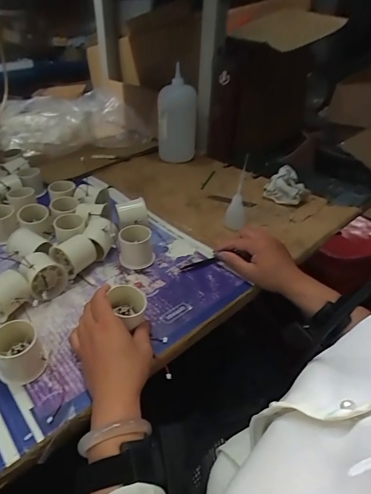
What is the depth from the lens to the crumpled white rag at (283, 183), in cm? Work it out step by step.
Opposite edges: (292, 168), (264, 197)
Physical span across the line of sight ≈ 8.4 cm
Span in pixels = sqrt((292 - 264)^2 + (197 - 168)^2) = 40 px
Focal length ≈ 340 px
Distance from the camera = focal length * physical span / span in pixels = 340 * 8.4 / 40 = 71.4 cm
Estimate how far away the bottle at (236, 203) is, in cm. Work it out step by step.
Opposite edges: (247, 154), (238, 230)
Physical span across the line of sight ≈ 13.4 cm
Span in pixels = sqrt((247 - 238)^2 + (230 - 154)^2) = 77 px
Distance from the camera = focal length * physical span / span in pixels = 340 * 13.4 / 77 = 59.2 cm
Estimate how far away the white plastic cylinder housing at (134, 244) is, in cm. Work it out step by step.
Opposite edges: (136, 224), (136, 270)
Physical span across the line of sight ≈ 7.5 cm
Span in pixels = 270 - 224 = 46 px
Distance from the camera = focal length * physical span / span in pixels = 340 * 7.5 / 46 = 55.4 cm
